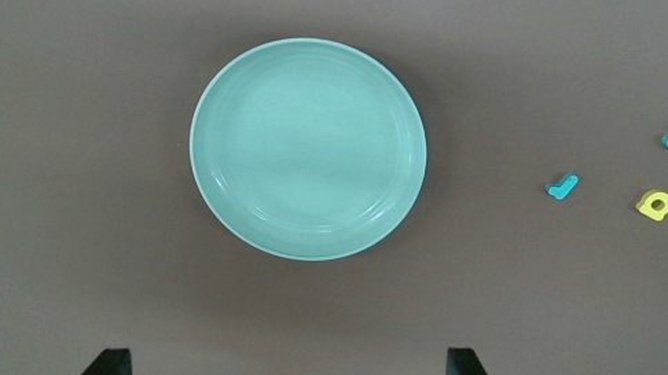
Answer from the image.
Q: narrower than 10 cm, the green plate? True or false?
A: false
